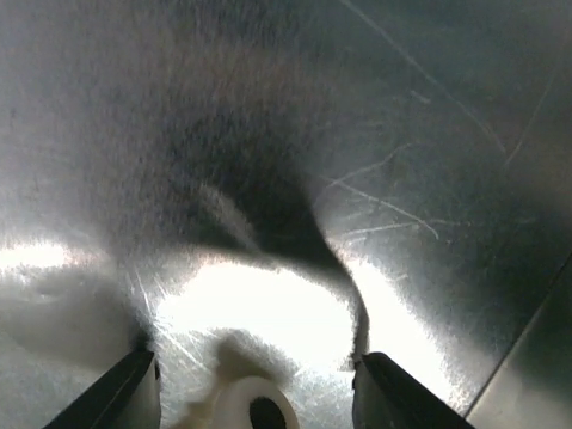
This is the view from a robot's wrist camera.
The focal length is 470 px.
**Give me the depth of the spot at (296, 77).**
7.3 centimeters

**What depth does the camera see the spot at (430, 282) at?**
9.5 centimeters

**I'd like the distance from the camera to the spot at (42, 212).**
7.5 centimeters

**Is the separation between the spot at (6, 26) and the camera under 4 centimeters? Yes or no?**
no

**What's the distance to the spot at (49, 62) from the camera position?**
6.5 centimeters

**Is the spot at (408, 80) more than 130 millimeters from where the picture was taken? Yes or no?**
no

